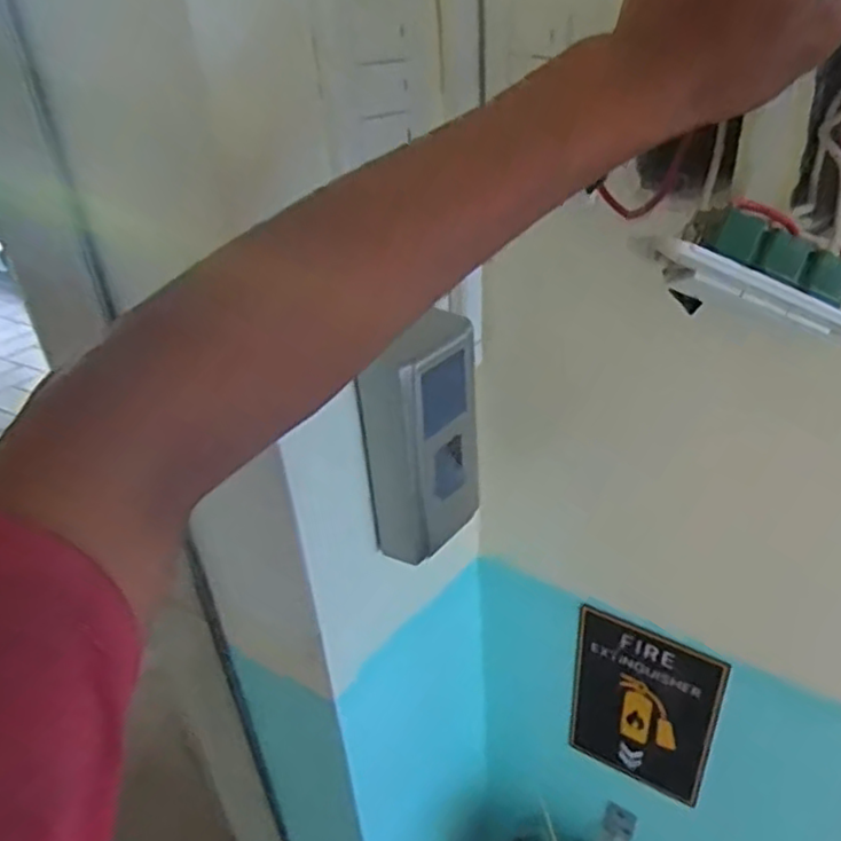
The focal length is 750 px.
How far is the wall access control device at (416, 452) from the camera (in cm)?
47.6
